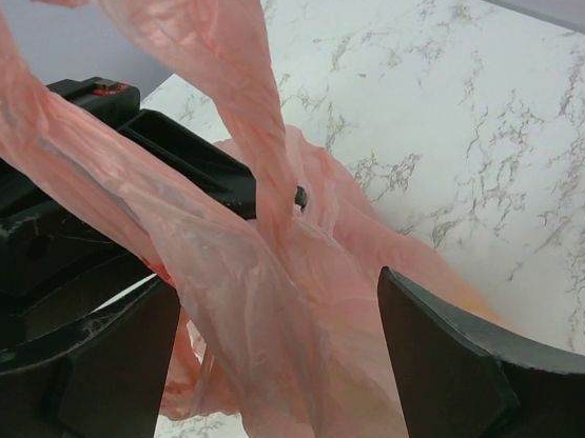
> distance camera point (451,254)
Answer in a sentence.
It's about 38.9 centimetres away.
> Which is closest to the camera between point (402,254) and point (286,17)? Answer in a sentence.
Point (402,254) is closer to the camera.
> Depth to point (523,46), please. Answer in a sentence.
Its depth is about 47.0 centimetres.
